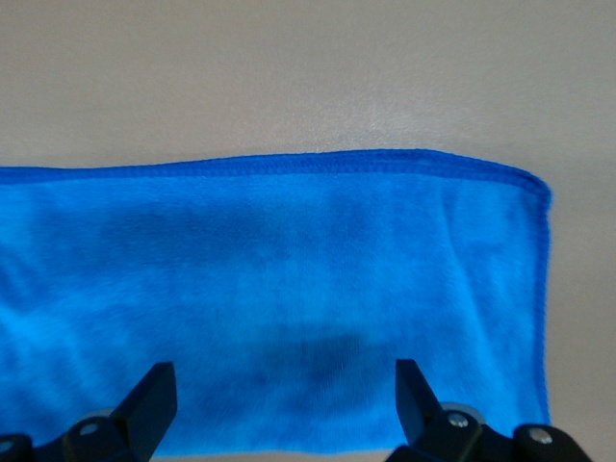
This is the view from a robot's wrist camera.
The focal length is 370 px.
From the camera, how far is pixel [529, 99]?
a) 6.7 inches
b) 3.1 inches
a
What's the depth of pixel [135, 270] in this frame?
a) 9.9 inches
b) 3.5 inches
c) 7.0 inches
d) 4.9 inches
c
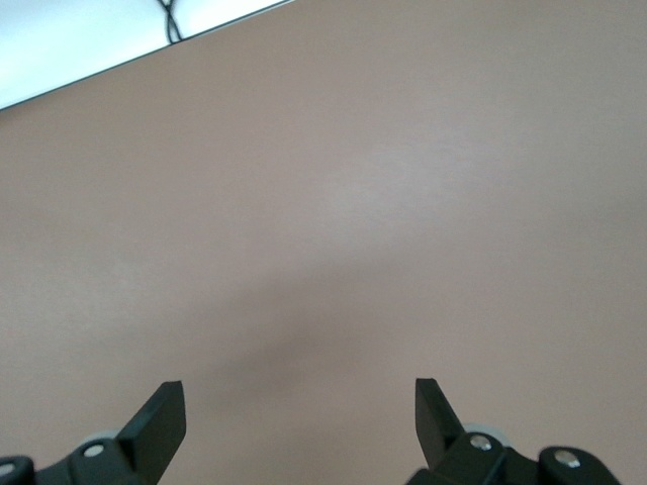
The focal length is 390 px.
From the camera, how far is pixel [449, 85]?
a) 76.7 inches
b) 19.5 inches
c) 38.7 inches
b
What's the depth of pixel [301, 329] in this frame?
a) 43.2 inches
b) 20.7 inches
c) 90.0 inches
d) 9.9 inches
b
